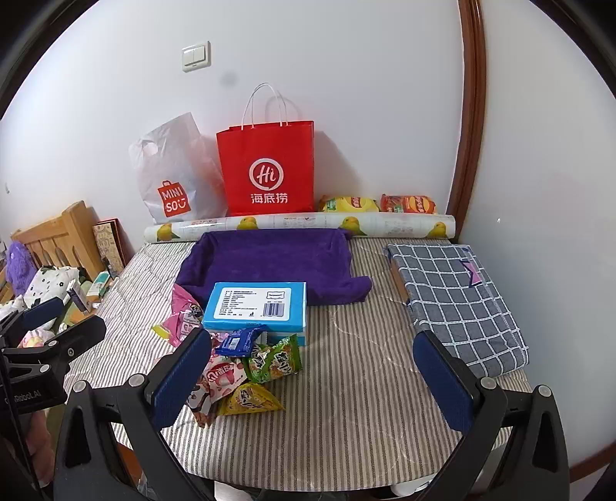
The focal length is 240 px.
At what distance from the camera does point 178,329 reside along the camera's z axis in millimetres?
324

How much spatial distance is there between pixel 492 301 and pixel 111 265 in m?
1.194

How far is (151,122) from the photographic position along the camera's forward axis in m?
0.512

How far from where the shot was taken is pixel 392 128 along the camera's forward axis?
0.568 meters

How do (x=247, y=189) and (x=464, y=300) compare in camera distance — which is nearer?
(x=464, y=300)

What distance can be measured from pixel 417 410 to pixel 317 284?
28.7 centimetres

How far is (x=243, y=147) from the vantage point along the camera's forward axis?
489 mm

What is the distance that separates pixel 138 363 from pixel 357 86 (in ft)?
2.597

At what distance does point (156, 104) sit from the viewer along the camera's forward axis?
477 mm

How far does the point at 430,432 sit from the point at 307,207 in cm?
54.4

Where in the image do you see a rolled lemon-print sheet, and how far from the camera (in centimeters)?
(300,224), 55.7 centimeters

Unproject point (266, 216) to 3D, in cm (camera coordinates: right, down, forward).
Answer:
(-11.2, -11.1, 55.7)

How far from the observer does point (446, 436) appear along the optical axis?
0.219m

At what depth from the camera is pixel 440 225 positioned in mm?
558

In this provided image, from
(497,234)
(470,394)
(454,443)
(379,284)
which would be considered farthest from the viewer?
(497,234)

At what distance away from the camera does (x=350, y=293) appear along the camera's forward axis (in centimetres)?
40.0

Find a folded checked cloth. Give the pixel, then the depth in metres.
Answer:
(458, 297), 0.396 metres

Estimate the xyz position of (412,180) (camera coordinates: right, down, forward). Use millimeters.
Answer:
(309, -256, 662)

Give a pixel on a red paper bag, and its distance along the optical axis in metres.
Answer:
[270,174], 0.534 metres

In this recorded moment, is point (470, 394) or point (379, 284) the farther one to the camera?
point (379, 284)
